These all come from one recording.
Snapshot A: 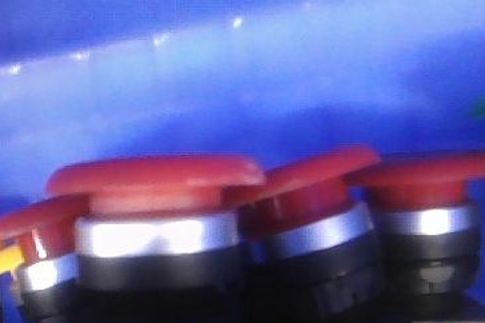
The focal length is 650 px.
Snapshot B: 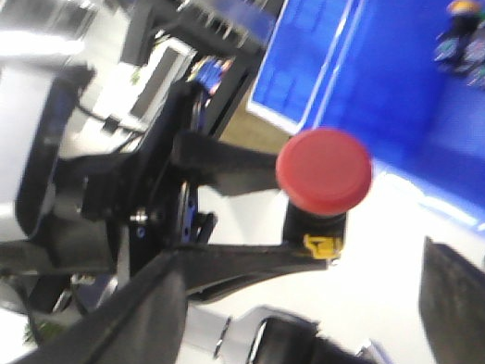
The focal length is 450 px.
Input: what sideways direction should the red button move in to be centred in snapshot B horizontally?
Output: Left
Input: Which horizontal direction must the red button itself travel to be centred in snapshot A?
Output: Right
